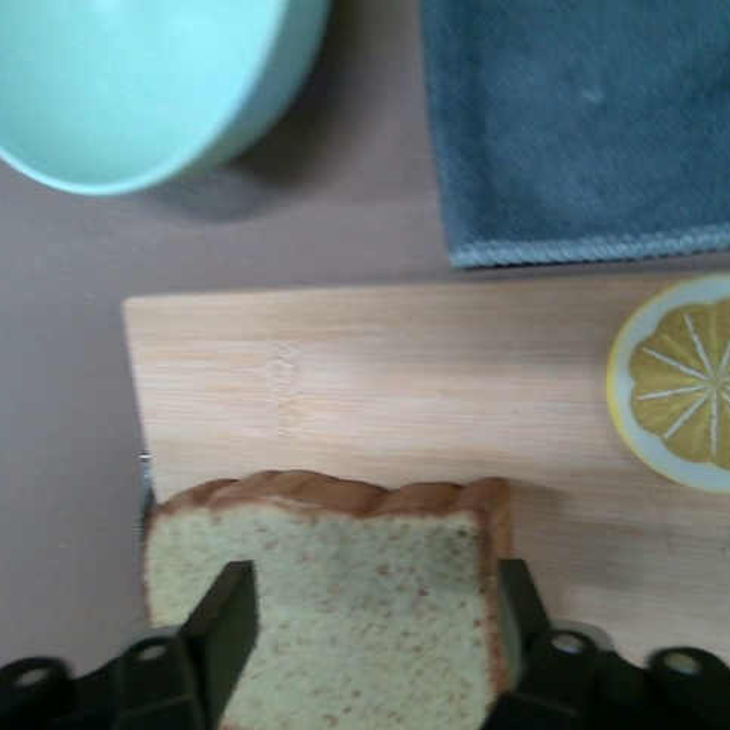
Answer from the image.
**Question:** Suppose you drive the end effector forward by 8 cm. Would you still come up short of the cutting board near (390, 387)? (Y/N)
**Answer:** N

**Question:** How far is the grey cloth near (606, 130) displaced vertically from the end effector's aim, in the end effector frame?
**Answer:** 12.4 cm up

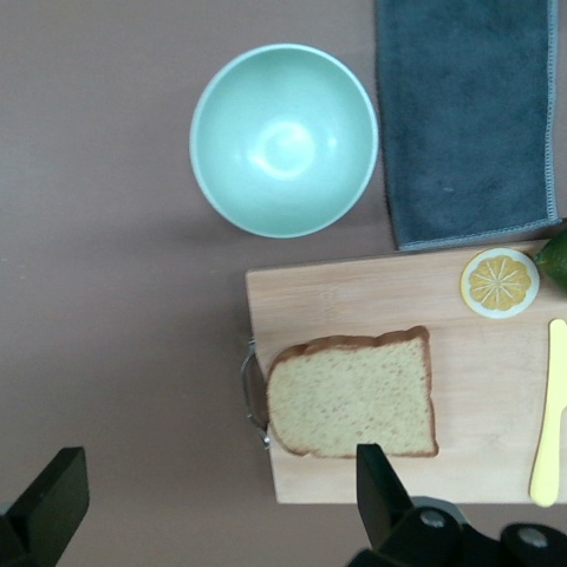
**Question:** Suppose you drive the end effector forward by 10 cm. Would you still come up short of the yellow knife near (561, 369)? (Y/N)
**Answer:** Y

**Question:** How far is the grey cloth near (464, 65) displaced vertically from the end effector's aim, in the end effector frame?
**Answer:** 20.2 cm up

